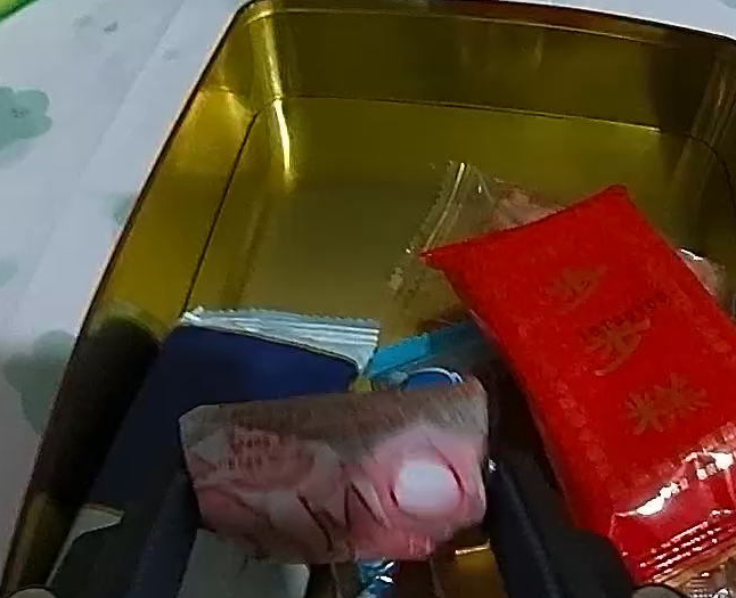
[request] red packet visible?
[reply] yep
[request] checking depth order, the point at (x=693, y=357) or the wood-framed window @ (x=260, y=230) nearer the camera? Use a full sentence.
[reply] I can't find the wood-framed window in this picture.
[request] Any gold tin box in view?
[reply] yep
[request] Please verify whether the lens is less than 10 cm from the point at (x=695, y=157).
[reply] nope
